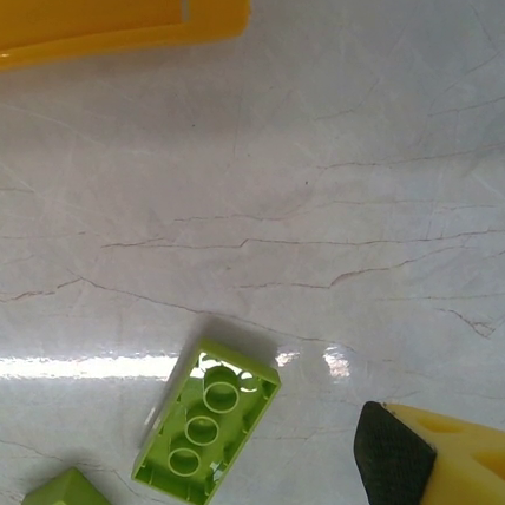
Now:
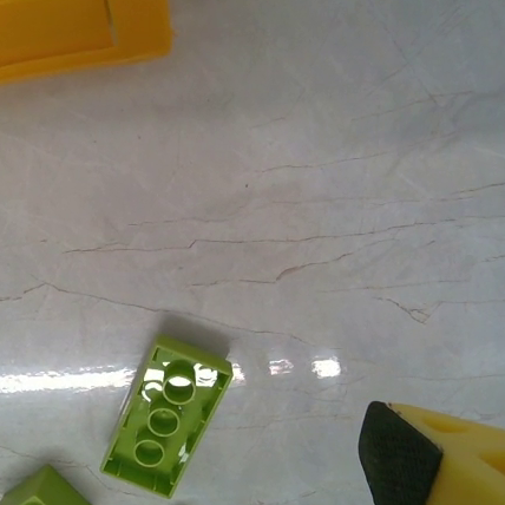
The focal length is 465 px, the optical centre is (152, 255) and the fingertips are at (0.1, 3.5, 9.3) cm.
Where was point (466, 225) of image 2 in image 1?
out of view
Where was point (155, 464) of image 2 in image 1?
[189, 473]
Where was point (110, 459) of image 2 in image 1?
[142, 466]
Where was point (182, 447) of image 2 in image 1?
[218, 458]
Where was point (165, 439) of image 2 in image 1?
[202, 448]
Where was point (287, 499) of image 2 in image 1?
out of view
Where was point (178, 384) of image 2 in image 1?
[219, 391]
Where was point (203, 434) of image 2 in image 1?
[244, 445]
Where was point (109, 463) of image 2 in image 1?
[141, 470]
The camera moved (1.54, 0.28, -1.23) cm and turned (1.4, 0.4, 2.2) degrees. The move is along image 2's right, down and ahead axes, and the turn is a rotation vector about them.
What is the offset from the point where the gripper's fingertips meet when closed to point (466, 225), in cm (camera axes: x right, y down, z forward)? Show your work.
In image 1: out of view, so can't triangulate
Depth by eye ≈ 16.5 cm
Right of the camera ≈ 11.3 cm
Down from the camera ≈ -1.1 cm
Offset = (right, down, depth) − fingertips = (11.3, -1.1, 16.5) − (0.1, 3.5, 9.3) = (11.2, -4.6, 7.2) cm
Would the fingertips close on that exact spot? no
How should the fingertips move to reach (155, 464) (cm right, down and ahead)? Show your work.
In image 1: (189, 473)
Lens distortion: small
Corrected for the turn = (189, 473) rotated by (-1.4, -0.4, -2.2) degrees = (195, 485)
Disparity in x = 195 − 155 = 40 px
Pixels from centre = 195 − 152 = 43 px
Depth = (focal length × move right − pixels from centre × move ahead) / disparity = (465 × 1.54 − 43 × (-1.23)) / 40 = (716.1 − (-52.89)) / 40 = 768.99 / 40 = 19.2 cm
Right of the camera = (x − centre x) × depth / focal length = (155 − 152) × 19.2 / 465 = 0.1 cm
Down from the camera = (y − centre y) × depth / focal length = (464 − 255) × 19.2 / 465 = 8.6 cm
Offset = (right, down, depth) − fingertips = (0.1, 8.6, 19.2) − (0.1, 3.5, 9.3) = (0.0, 5.1, 9.9) cm
Would the fingertips close on that exact spot? no
